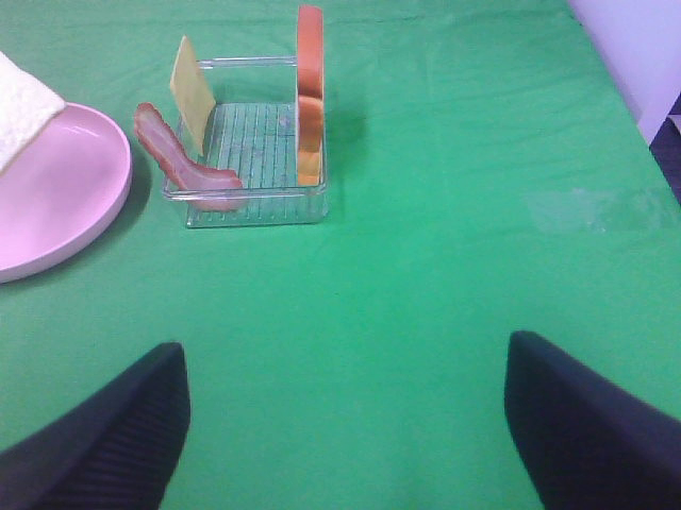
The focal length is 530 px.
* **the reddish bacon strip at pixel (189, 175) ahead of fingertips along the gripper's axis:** 34 centimetres
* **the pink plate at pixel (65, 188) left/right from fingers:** 24 centimetres to the left
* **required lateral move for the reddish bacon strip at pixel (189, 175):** Left
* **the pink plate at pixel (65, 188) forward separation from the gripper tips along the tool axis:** 37 centimetres
